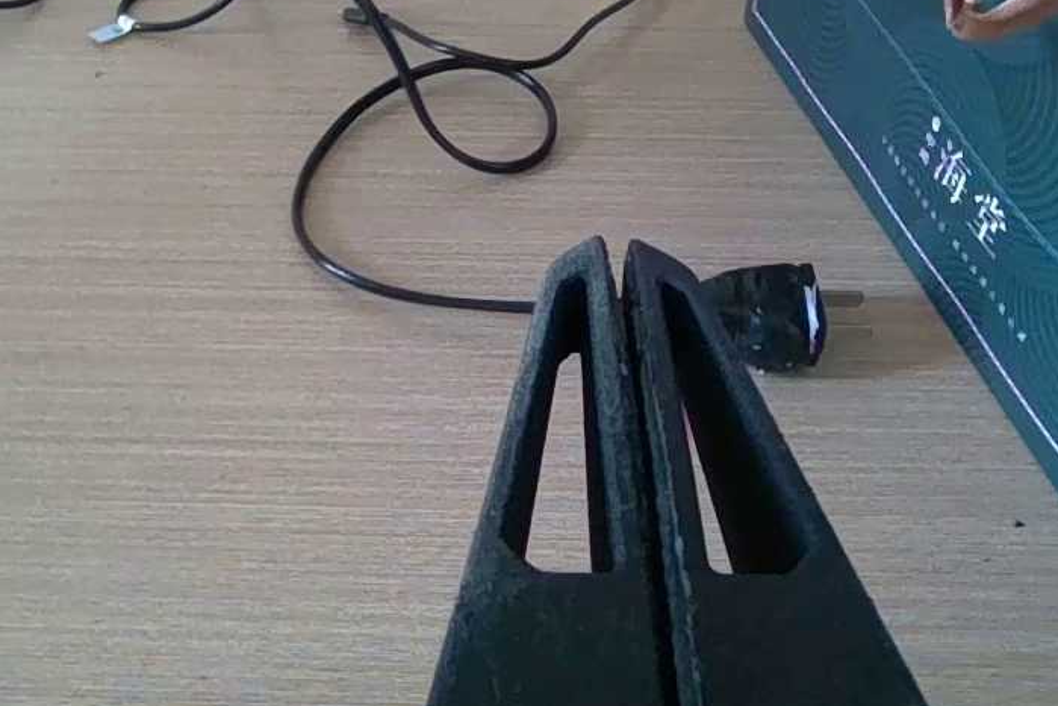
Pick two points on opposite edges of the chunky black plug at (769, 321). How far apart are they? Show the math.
Actual span ≈ 3.2 cm
Edge pixels: (757, 265), (781, 373)
Apparent span = sqrt((781 - 757)^2 + (373 - 265)^2) = 111 px
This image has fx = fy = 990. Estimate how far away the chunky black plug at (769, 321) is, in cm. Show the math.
Depth = focal length * actual span / apparent span = 990 * 3.2 / 111 = 28.5 cm
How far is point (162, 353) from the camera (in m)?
0.293
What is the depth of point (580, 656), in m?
0.074
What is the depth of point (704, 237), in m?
0.325
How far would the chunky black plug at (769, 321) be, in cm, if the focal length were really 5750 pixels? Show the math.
Depth = focal length * actual span / apparent span = 5750 * 3.2 / 111 = 165.8 cm
